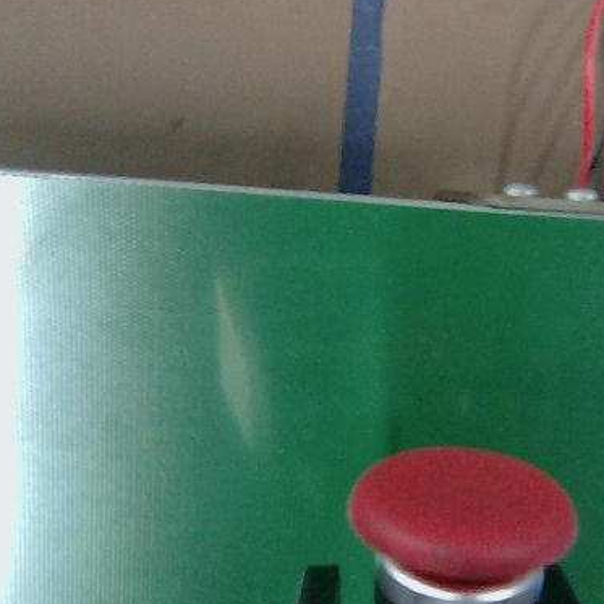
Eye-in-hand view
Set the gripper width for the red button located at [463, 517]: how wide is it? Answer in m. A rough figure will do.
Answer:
0.04 metres.
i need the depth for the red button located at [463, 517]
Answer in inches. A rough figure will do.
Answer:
5 inches.
